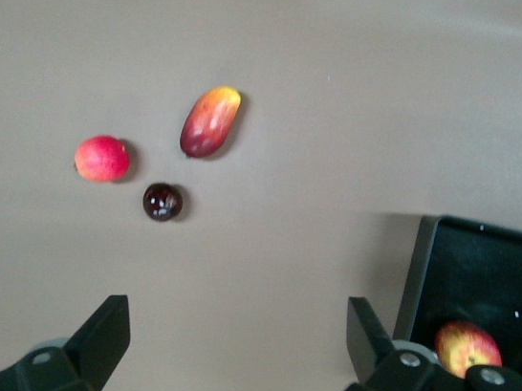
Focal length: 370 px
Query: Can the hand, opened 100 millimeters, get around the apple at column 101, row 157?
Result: yes
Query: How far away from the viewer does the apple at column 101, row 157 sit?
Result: 56.3 centimeters, roughly.
